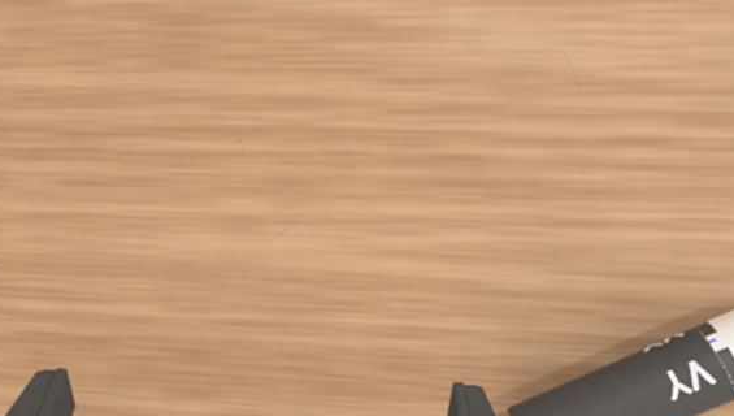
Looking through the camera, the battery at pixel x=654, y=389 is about 18.1 centimeters away.
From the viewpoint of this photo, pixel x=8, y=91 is 19.8 centimeters away.
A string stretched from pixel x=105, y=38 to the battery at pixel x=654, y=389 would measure 16.0 centimeters.
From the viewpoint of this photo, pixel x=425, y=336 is 20.1 centimeters away.
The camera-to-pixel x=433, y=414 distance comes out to 20.4 centimeters.
